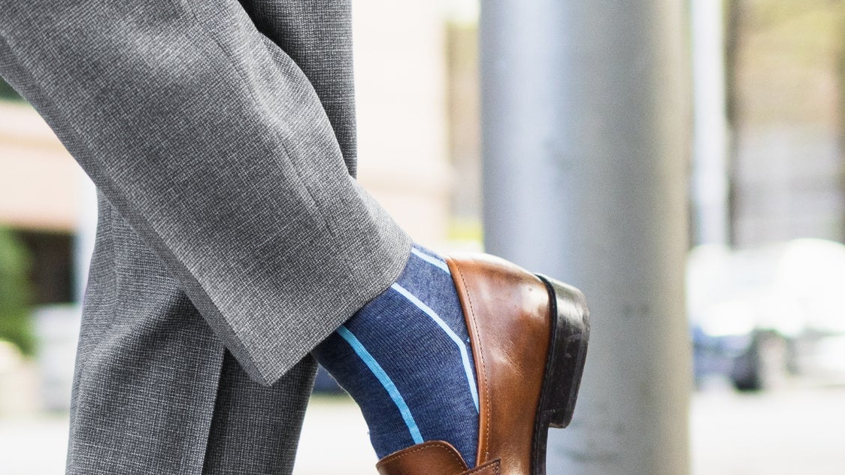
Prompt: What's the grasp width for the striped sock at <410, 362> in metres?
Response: around 0.10 m

